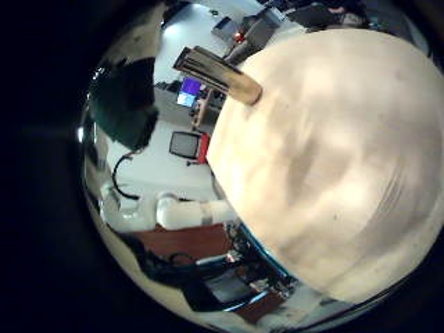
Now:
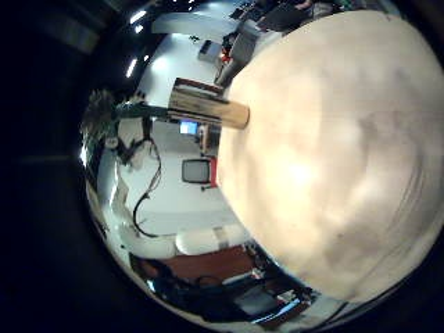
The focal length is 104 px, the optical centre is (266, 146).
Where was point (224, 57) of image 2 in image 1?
[238, 37]
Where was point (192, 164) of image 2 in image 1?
[181, 136]
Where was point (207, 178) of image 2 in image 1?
[194, 154]
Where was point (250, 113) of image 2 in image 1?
[262, 91]
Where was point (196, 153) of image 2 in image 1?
[188, 126]
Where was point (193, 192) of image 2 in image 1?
[178, 165]
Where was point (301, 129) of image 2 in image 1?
[312, 116]
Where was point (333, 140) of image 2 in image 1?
[340, 131]
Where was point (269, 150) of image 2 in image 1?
[276, 130]
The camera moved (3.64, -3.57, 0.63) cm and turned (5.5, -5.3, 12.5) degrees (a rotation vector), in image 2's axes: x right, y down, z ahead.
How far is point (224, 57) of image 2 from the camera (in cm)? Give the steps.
Match in image 1: (238, 37)
Lens distortion: too large to triangulate
Depth ≈ 213.8 cm
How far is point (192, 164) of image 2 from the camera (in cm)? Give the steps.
Match in image 1: (181, 136)
Lens distortion: too large to triangulate
Depth ≈ 168.6 cm
